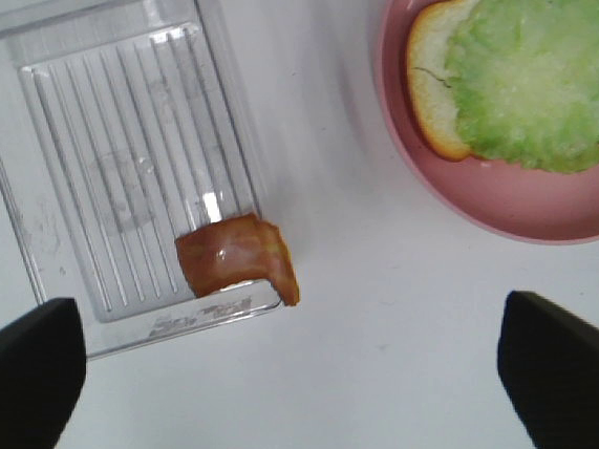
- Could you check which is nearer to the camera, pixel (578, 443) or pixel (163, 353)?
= pixel (578, 443)
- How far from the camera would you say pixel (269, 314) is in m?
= 0.342
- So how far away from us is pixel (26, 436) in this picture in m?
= 0.098
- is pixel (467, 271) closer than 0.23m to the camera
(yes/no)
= No.
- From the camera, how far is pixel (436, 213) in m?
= 0.339
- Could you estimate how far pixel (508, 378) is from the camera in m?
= 0.122
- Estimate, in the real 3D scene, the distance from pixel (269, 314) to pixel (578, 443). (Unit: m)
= 0.256
